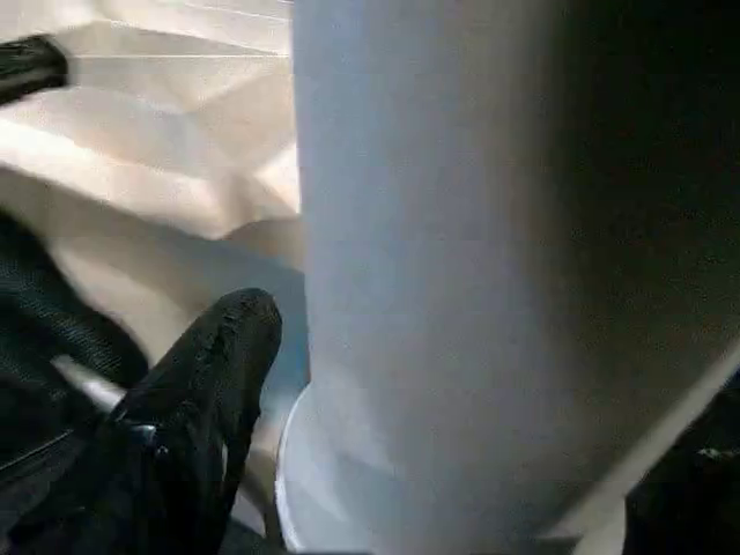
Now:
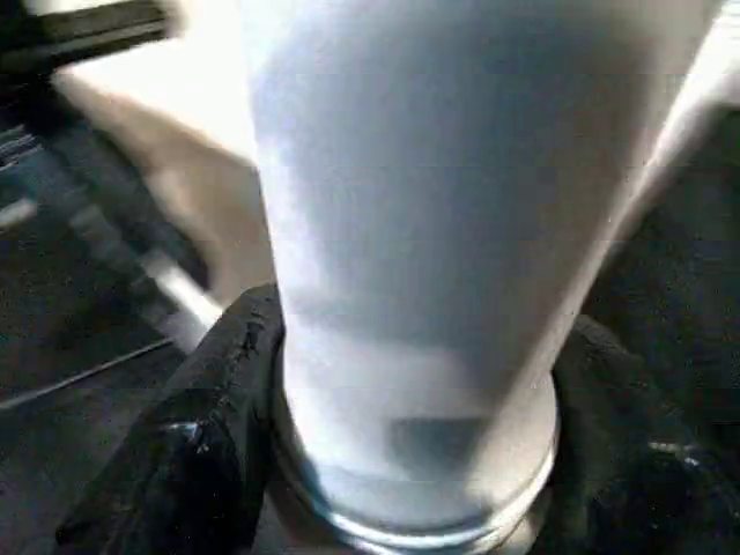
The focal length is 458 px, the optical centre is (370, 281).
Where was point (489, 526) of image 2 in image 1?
out of view
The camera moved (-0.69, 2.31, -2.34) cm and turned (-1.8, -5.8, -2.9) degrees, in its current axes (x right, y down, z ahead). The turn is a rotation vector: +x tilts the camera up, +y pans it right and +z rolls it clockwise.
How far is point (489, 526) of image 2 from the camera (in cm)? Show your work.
In image 1: out of view, so can't triangulate
Depth ≈ 7.7 cm
